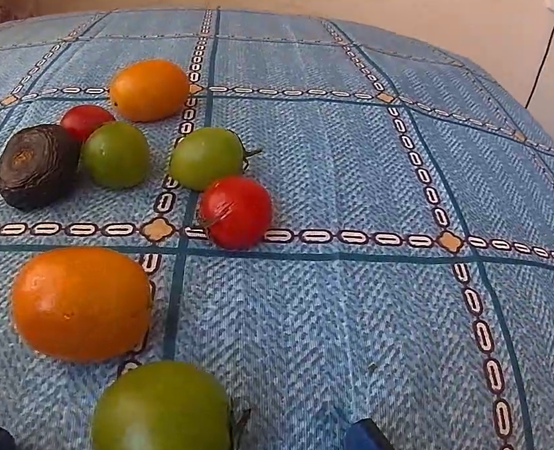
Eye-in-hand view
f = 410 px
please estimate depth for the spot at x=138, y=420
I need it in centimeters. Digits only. 7.6
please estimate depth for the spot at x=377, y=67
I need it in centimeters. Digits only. 31.4
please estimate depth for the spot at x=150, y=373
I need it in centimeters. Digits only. 8.5
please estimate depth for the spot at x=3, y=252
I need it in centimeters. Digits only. 13.6
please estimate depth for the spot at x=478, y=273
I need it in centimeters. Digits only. 16.1
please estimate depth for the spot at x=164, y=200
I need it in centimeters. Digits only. 16.7
